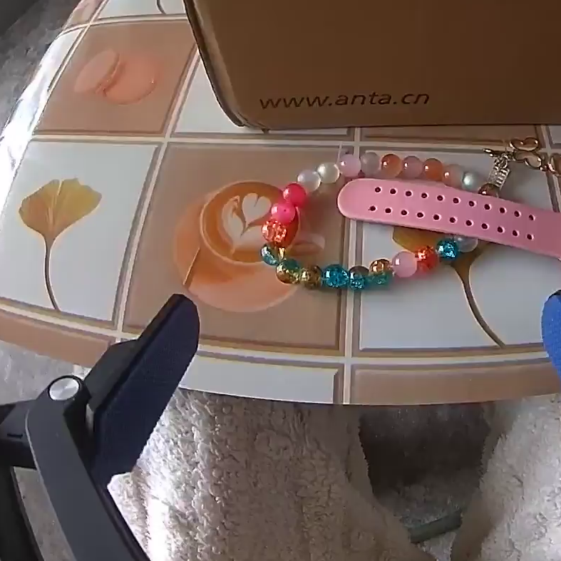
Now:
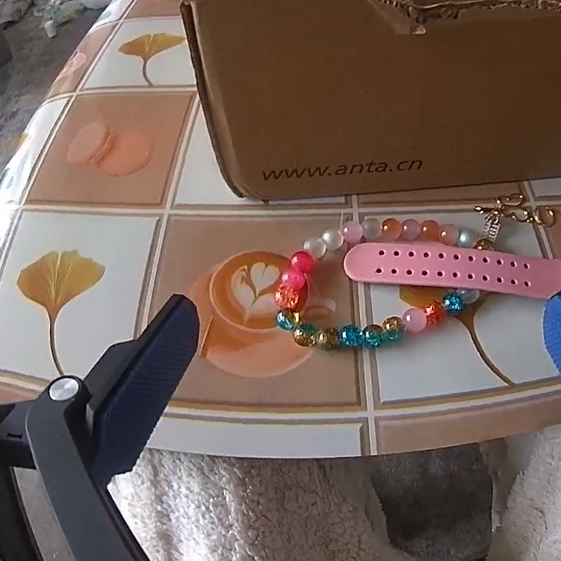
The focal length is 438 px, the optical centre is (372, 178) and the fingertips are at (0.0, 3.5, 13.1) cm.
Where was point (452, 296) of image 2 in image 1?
[447, 242]
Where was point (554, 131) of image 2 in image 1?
out of view
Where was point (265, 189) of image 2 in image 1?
[264, 117]
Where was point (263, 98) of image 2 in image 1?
[253, 22]
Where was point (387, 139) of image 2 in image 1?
[389, 70]
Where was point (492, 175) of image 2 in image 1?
[507, 116]
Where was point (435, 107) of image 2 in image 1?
[439, 37]
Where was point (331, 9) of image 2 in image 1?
out of view
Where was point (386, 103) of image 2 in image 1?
[385, 30]
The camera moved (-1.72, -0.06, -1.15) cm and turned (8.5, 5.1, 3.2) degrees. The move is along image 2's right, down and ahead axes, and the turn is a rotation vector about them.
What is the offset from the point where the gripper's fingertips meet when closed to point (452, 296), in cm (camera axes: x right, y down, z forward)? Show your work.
Match in image 1: (447, 242)
Lens distortion: small
With the camera's turn undone = (447, 242) rotated by (-8.5, -5.1, -3.2) degrees = (414, 306)
Disparity in x = 414 - 452 = -38 px
Pixels from centre = 414 - 372 = 42 px
Depth = (focal length * move right - pixels from centre * move ahead) / disparity = (438 * (-1.72) - 42 * (-1.15)) / (-38) = (-753.36 - (-48.3)) / (-38) = -705.06 / (-38) = 18.6 cm
Right of the camera: about 3.5 cm
Down from the camera: about 5.2 cm
Offset = (right, down, depth) - fingertips = (3.5, 5.2, 18.6) - (0.0, 3.5, 13.1) = (3.5, 1.7, 5.5) cm
Would the fingertips close on that exact spot? no
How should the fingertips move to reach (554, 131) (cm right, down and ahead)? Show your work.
Match in image 1: out of view, so can't triangulate
Estimated depth: about 20.4 cm
Right of the camera: about 9.1 cm
Down from the camera: about -2.4 cm
Offset = (right, down, depth) - fingertips = (9.1, -2.4, 20.4) - (0.0, 3.5, 13.1) = (9.1, -5.9, 7.3) cm
Would the fingertips close on that exact spot? no
